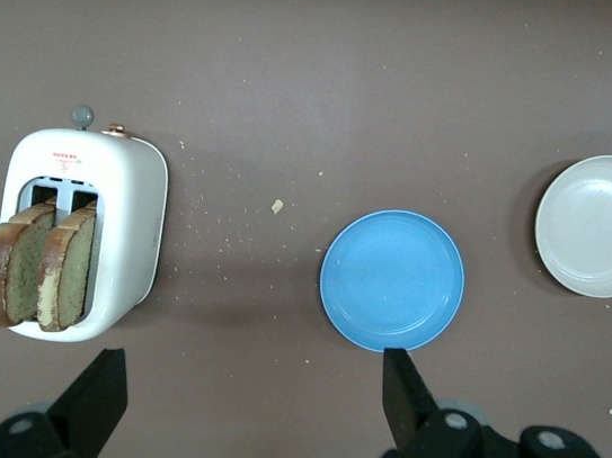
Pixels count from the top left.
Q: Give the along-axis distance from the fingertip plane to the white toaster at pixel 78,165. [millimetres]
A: 280 mm
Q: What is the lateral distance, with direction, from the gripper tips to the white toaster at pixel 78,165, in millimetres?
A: Left: 197 mm
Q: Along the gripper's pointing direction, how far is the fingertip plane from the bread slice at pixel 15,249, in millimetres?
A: 218 mm
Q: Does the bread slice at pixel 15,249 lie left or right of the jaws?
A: Left
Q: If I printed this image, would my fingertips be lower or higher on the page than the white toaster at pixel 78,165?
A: Lower
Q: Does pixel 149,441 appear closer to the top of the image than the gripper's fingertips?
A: No
